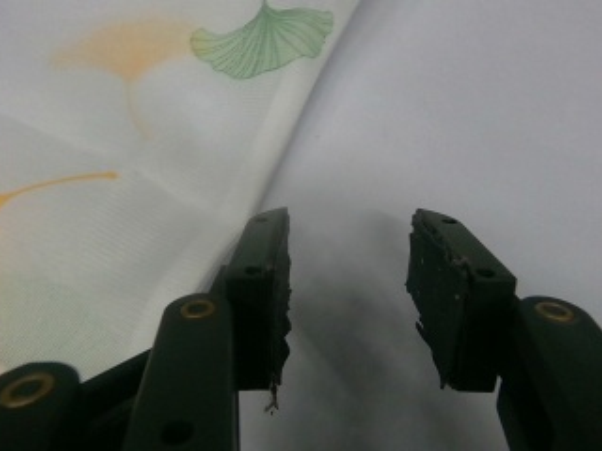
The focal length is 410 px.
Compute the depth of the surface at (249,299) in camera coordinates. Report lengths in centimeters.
approximately 7.4 centimeters

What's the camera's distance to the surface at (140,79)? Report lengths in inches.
approximately 5.9 inches

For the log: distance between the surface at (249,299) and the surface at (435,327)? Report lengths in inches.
approximately 1.6 inches

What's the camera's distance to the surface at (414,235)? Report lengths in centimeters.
approximately 9.5 centimeters

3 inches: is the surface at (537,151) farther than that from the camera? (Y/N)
Y

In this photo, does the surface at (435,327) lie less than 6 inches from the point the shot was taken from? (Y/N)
Y

